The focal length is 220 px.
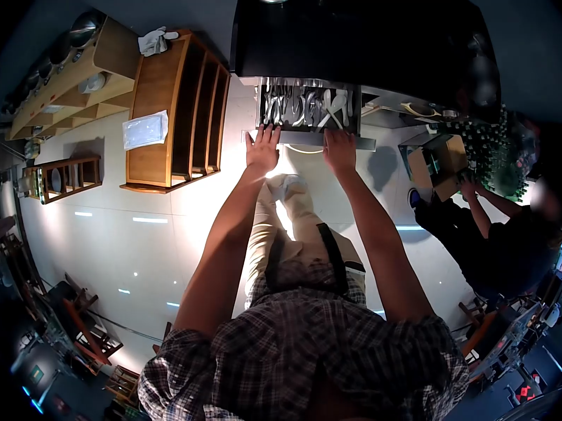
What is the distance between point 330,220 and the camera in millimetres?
1311

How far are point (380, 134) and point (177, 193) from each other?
57.35 inches

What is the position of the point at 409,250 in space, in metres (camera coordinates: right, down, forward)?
(1.096, 0.350, 1.585)

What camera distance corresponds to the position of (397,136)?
1277 mm

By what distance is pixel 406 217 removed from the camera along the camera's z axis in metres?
1.421

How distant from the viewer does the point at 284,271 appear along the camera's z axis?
1.519ft

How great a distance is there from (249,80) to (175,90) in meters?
0.338

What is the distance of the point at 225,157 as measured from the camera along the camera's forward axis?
133.4 centimetres

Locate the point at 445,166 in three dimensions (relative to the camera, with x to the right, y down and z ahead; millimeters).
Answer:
(1057, -278, 1067)

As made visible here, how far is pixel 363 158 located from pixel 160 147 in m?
1.212

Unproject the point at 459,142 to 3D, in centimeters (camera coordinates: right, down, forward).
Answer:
(104.2, -39.3, 88.7)

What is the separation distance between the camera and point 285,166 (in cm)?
132.3

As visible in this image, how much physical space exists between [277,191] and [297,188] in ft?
0.445

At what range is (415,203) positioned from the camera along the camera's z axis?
4.442 ft

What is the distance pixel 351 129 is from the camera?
667 millimetres

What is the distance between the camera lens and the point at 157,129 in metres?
0.684

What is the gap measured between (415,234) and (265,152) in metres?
1.398

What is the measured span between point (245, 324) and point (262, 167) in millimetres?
363
